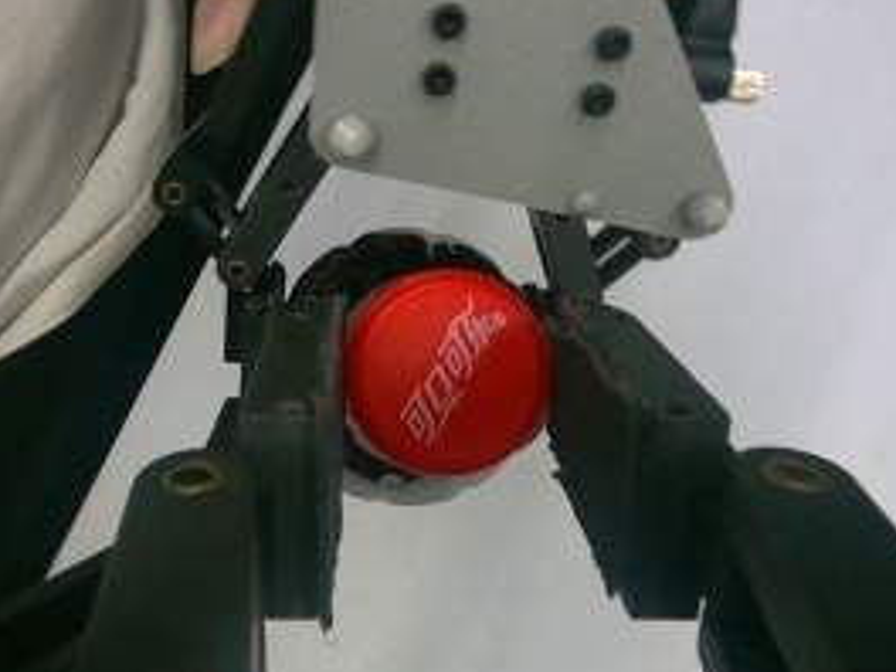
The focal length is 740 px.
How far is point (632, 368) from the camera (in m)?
0.082
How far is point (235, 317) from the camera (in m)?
0.177
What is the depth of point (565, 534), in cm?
32.1
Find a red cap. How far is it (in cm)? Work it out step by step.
Pixel: (446, 368)
Edges: (446, 269), (446, 476)
Span in the image = 476 − 269 = 207 px
Real span ≈ 2.7 cm
Distance from the camera = focal length × real span ÷ span in the image = 740 × 2.7 ÷ 207 = 9.7 cm
